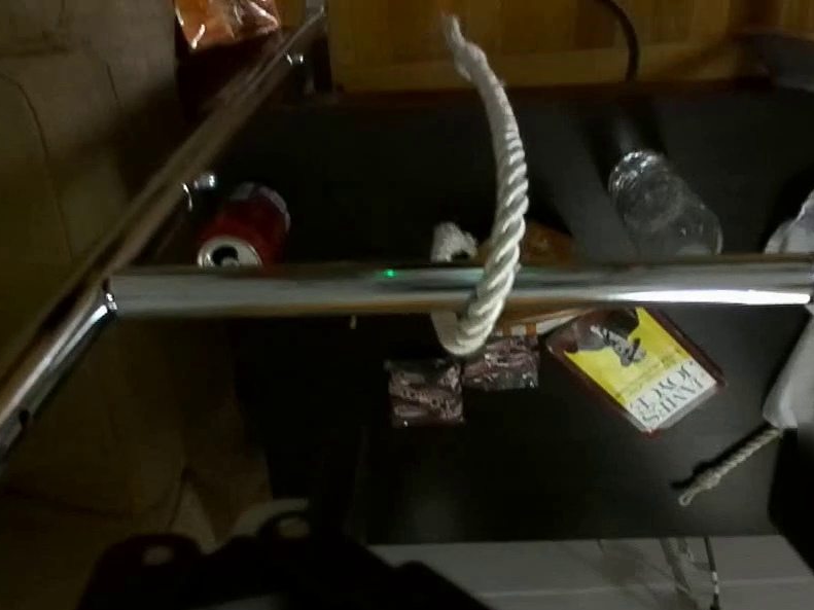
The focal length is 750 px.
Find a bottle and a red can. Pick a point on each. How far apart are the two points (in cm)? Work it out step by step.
Bottle: pixel (670, 219), depth ≈ 59.7 cm
Red can: pixel (244, 238), depth ≈ 63.3 cm
Offset in the image plane ≈ 34.5 cm
Depth offset = 63.3 - 59.7 = 3.6 cm
Straight-line distance = sqrt(offset in the image plane^2 + depth offset^2) = sqrt(34.5^2 + 3.6^2) = 34.7 cm
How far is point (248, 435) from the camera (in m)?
1.247
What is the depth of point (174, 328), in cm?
96.0
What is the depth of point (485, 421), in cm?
86.5
